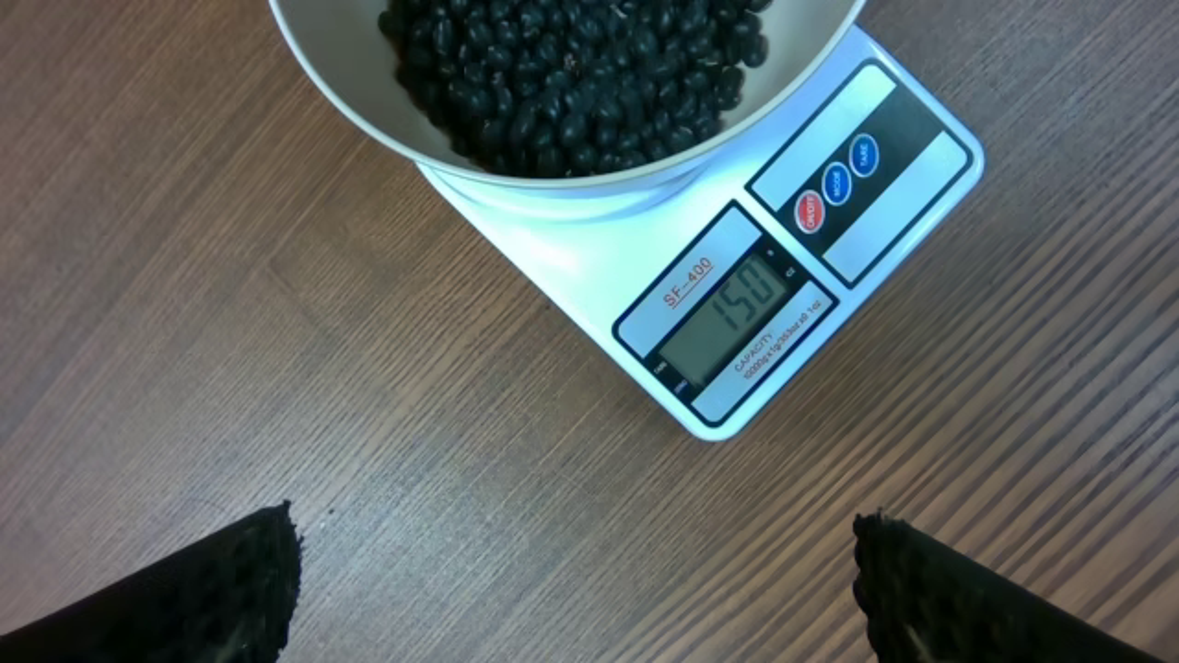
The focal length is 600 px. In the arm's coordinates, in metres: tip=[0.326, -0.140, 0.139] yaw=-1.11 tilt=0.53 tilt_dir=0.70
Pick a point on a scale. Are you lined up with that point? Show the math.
Scale: at (713, 282)
Spot straight below the gripper: (638, 438)
Gap right in the picture ≈ 0.028 m
Gap up in the picture ≈ 0.061 m
Picture right, in the arm's axes = (cos(yaw), sin(yaw)) = (cos(-1.11), sin(-1.11)) = (0.445, -0.896)
Picture up, in the arm's axes = (-sin(yaw), cos(yaw)) = (0.896, 0.445)
Move = gap right × picture right + gap up × picture up = 0.028 × (0.445, -0.896) + 0.061 × (0.896, 0.445) = (0.067, 0.002) m
Target = tip + move = (0.326, -0.140) + (0.067, 0.002) = (0.393, -0.138) m
Distance to move = √(0.067² + 0.002²) = 0.067 m
Lined up (within 0.02 m)? 0.067 ≥ 0.02, so no
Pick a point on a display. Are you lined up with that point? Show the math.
Display: at (734, 312)
Spot straight below the gripper: (638, 438)
Gap right in the picture ≈ 0.036 m
Gap up in the picture ≈ 0.050 m
Picture right, in the arm's axes = (cos(yaw), sin(yaw)) = (cos(-1.11), sin(-1.11)) = (0.445, -0.896)
Picture up, in the arm's axes = (-sin(yaw), cos(yaw)) = (0.896, 0.445)
Move = gap right × picture right + gap up × picture up = 0.036 × (0.445, -0.896) + 0.050 × (0.896, 0.445) = (0.061, -0.010) m
Target = tip + move = (0.326, -0.140) + (0.061, -0.010) = (0.387, -0.150) m
Distance to move = √(0.061² + (-0.010)²) = 0.062 m
Lined up (within 0.02 m)? 0.062 ≥ 0.02, so no
